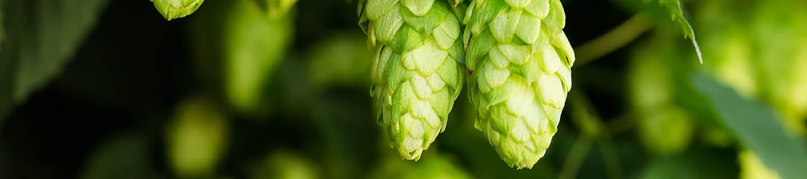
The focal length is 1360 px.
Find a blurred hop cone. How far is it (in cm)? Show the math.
Location: (658, 98)
Endpoints: (654, 38), (668, 153)
Size in pixels = sqrt((668 - 654)^2 + (153 - 38)^2) = 116 px
Actual size: about 3.8 cm
Depth = focal length * actual size / size in pixels = 1360 * 3.8 / 116 = 44.6 cm
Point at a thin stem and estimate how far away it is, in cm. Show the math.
Location: (612, 38)
Endpoints: (575, 62), (649, 19)
Size in pixels = sqrt((649 - 575)^2 + (62 - 19)^2) = 86 px
Actual size: about 2.9 cm
Depth = focal length * actual size / size in pixels = 1360 * 2.9 / 86 = 45.9 cm
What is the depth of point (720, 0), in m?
0.452
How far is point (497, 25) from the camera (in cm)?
27.5
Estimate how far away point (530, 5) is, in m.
0.276
